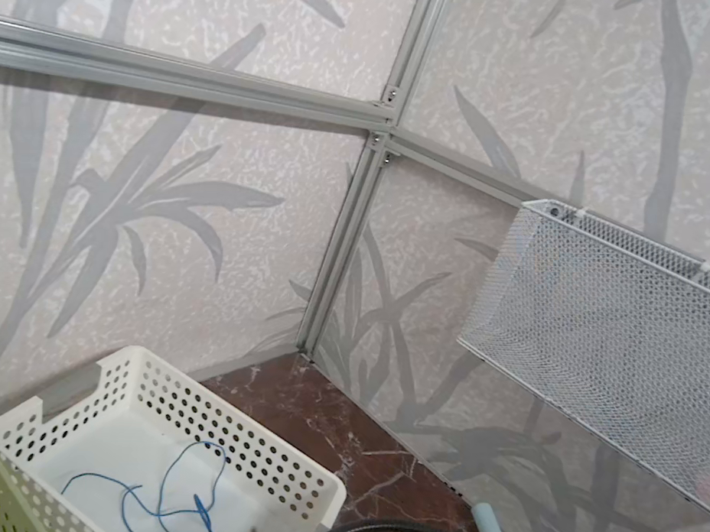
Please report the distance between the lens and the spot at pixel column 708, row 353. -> It's 58.2 centimeters away.
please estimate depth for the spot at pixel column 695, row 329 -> 58.9 centimeters from the camera.
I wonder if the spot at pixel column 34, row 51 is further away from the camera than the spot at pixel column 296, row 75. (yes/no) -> no
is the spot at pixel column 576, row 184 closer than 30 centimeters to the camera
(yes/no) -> no
